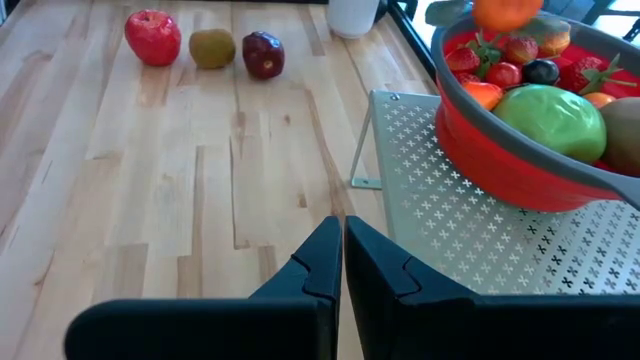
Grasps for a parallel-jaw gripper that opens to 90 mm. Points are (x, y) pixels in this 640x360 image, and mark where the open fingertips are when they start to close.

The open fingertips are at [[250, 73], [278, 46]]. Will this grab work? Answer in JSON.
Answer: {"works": true}

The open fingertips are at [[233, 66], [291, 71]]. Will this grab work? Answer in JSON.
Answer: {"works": false, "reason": "slips"}

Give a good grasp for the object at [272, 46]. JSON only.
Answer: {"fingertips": [[235, 56], [291, 60]]}

